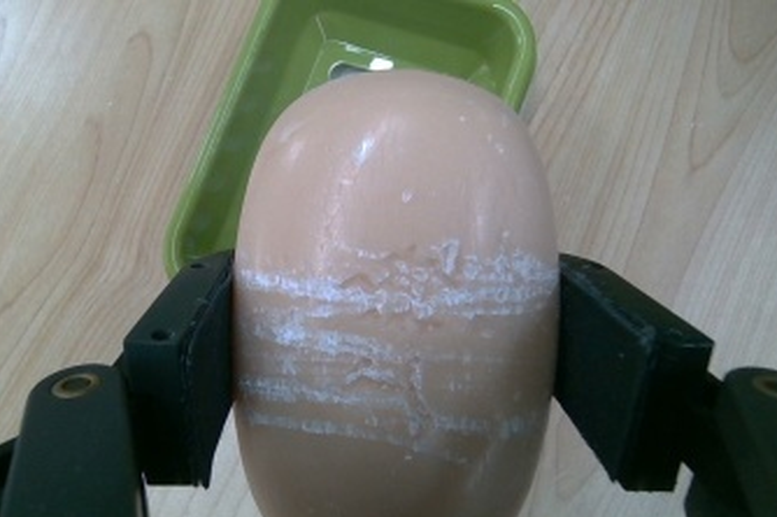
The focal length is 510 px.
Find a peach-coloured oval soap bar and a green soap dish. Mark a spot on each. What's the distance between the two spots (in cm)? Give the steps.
Peach-coloured oval soap bar: at (396, 275), depth ≈ 7.3 cm
Green soap dish: at (317, 40), depth ≈ 18.7 cm
Offset across the image ≈ 9.0 cm
Depth offset = 18.7 − 7.3 = 11.4 cm
Total distance = √(offset across the image² + depth offset²) = √(9.0² + 11.4²) = 14.5 cm
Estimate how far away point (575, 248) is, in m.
0.184
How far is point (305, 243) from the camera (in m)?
0.075
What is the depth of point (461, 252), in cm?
7.3
